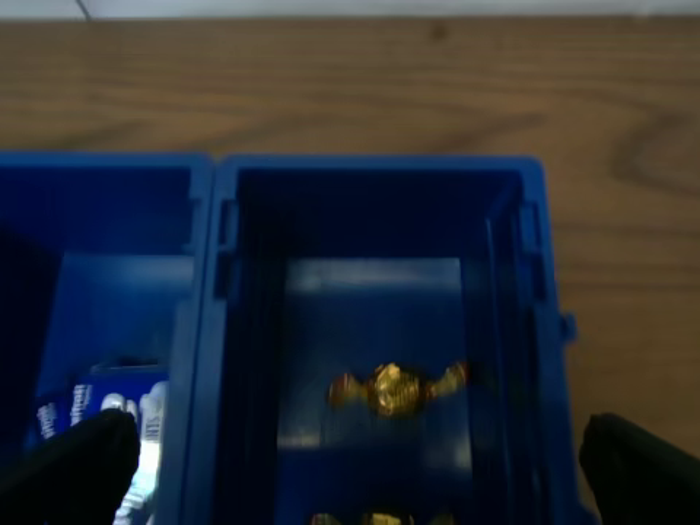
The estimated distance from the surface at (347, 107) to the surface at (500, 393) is 6 inches.
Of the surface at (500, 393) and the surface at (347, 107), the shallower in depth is the surface at (500, 393).
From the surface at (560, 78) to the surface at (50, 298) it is 11 inches.
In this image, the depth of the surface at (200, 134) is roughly 10 inches.
